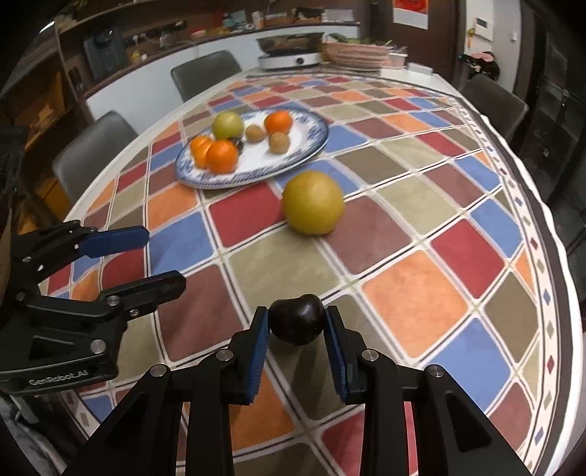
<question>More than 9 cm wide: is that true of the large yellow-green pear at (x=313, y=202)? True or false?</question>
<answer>false</answer>
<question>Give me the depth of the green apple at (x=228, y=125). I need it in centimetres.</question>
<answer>roughly 27.0 cm</answer>
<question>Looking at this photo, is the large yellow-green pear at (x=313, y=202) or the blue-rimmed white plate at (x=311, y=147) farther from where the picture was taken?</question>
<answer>the blue-rimmed white plate</answer>
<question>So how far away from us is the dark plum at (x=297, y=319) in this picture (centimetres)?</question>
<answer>roughly 10.4 cm</answer>
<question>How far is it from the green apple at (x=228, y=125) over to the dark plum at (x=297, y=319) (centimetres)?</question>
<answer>roughly 28.5 cm</answer>
